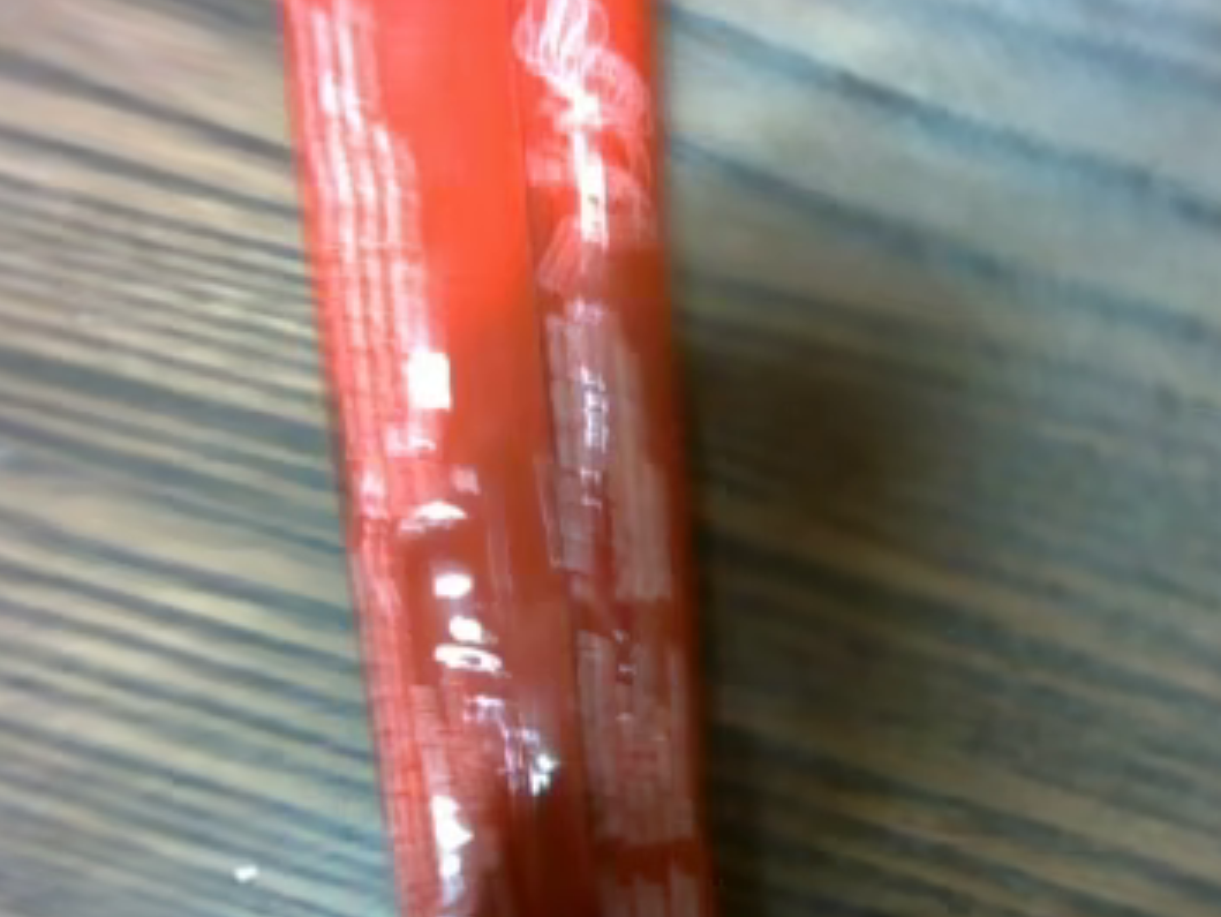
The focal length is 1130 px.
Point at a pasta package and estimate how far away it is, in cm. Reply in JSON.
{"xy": [468, 70], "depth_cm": 8.9}
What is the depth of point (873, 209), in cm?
9.2
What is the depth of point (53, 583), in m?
0.10
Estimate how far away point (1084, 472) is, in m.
0.09
